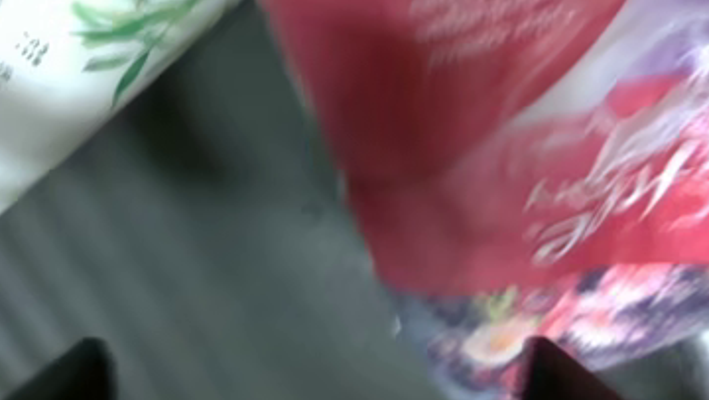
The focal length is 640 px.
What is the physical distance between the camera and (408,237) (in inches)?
4.77

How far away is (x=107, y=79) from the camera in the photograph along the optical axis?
154 mm

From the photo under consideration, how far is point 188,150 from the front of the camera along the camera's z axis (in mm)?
184

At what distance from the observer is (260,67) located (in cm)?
17.7

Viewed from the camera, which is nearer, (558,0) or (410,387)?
(558,0)

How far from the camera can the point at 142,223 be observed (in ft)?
0.620

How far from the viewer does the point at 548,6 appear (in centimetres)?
9.8

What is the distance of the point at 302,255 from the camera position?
0.191 m

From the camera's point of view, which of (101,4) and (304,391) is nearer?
(101,4)

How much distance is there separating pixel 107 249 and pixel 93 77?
0.060 metres

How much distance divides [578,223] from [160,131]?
0.118 meters

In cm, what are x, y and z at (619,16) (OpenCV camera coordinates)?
(4.1, -2.9, 10.0)

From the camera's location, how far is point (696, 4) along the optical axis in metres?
0.101

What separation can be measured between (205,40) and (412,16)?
3.72 inches

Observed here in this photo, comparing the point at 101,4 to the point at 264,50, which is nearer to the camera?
the point at 101,4

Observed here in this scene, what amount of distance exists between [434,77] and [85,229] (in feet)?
0.431

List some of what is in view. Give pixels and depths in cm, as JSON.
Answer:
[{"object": "basket", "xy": [186, 265], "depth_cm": 19.2}, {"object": "purple-and-red pouch", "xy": [558, 50], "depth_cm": 10.2}]

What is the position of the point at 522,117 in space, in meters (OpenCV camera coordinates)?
(0.027, -0.014, 0.107)
